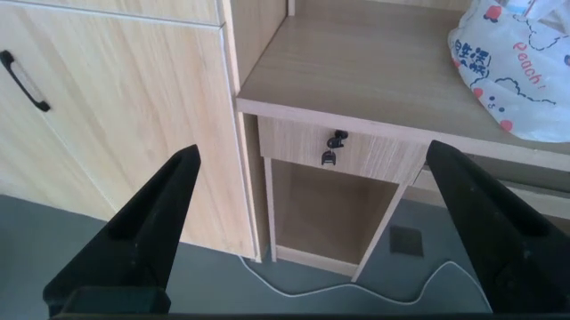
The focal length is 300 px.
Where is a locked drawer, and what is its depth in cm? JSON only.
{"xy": [380, 158], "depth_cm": 50.9}
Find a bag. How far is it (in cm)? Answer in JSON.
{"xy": [509, 52], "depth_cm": 42.7}
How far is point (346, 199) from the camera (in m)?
1.032
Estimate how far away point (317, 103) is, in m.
0.457
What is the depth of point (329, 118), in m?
0.447
